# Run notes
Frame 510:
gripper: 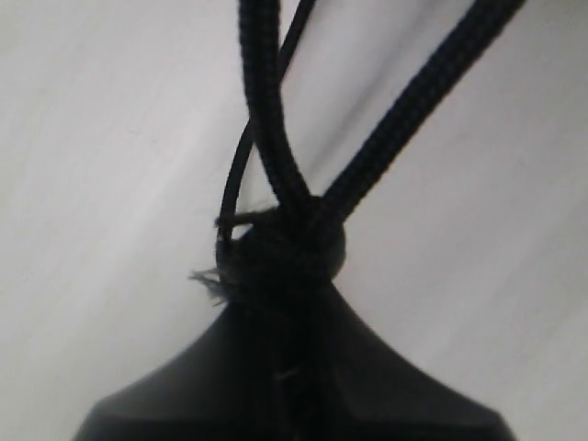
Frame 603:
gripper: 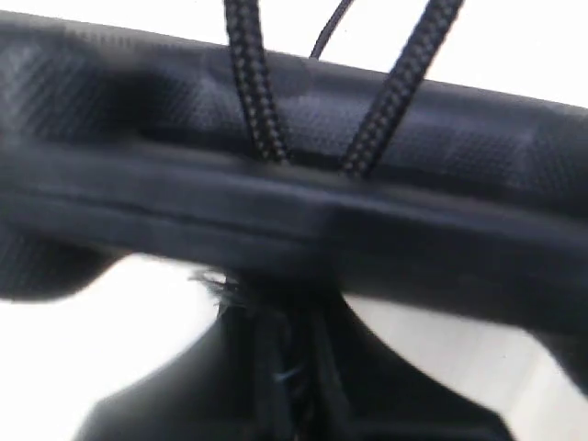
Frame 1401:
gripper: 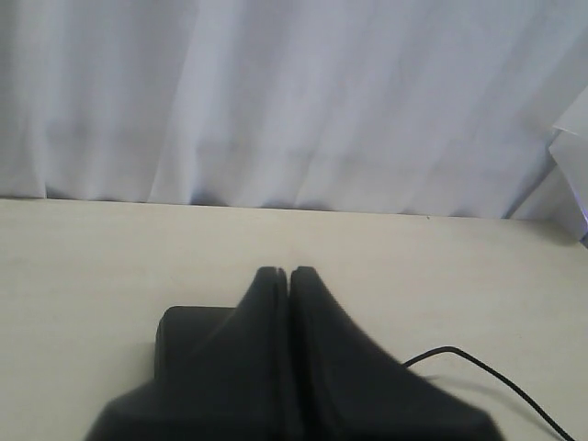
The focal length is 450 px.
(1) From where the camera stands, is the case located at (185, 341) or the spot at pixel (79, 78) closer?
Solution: The case located at (185, 341)
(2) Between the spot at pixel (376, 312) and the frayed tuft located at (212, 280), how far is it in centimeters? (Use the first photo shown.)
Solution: ~9.6 cm
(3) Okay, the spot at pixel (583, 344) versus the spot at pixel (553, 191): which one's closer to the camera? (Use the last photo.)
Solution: The spot at pixel (583, 344)
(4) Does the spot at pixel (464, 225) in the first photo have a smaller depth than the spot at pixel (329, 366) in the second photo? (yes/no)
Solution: No
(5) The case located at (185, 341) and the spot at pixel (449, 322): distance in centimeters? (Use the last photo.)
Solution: ~42.1 cm
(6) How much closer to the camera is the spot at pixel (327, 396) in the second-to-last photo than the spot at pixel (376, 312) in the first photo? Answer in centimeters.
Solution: 19.9 cm
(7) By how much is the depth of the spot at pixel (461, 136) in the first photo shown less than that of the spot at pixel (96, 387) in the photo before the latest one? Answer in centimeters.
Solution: 5.1 cm
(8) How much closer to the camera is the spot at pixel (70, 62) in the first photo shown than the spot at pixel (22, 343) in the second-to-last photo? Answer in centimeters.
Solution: 5.1 cm
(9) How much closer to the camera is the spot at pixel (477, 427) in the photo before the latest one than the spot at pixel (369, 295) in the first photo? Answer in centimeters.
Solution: 20.6 cm
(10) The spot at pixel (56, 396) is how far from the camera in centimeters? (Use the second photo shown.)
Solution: ~28.9 cm
